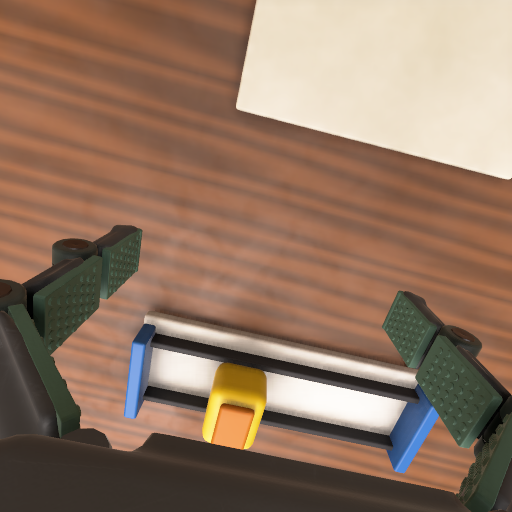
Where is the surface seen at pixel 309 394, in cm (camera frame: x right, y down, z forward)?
(4.5, 11.6, 26.4)

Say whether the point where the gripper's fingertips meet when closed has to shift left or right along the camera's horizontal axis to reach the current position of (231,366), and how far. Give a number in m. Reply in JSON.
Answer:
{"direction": "left", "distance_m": 0.025}

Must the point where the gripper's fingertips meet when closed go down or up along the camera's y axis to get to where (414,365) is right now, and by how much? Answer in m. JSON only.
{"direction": "down", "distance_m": 0.038}

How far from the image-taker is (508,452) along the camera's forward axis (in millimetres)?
80

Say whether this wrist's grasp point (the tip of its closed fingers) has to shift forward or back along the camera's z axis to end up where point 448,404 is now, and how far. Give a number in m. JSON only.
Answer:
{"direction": "back", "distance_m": 0.052}

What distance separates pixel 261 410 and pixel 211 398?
0.117 ft

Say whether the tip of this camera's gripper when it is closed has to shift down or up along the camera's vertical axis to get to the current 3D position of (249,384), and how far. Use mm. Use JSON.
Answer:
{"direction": "down", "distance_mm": 78}

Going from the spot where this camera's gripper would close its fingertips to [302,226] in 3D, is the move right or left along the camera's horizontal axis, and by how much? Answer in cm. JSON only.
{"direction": "right", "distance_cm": 2.6}

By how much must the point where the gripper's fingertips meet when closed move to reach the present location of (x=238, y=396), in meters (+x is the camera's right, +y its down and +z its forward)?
(-0.018, 0.083, 0.045)

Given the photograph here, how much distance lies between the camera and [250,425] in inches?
8.42

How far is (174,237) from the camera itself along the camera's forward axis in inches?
9.00

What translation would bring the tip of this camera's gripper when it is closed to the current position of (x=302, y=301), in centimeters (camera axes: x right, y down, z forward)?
(3.0, 2.2, 7.4)

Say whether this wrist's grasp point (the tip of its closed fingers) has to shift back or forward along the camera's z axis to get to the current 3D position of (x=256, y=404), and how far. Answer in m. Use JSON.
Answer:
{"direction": "forward", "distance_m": 0.045}

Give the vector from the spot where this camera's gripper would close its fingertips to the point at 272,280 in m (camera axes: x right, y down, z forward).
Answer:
(0.006, 0.006, 0.069)

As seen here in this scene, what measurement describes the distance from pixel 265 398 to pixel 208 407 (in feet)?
0.135

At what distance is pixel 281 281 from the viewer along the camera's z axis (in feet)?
0.782

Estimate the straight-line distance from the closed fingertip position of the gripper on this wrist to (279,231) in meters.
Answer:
0.063

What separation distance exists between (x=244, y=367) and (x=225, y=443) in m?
0.052

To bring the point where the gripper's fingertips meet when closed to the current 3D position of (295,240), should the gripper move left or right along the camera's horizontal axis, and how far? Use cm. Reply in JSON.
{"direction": "right", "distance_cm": 2.2}

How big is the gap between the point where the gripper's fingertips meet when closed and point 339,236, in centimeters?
8.1
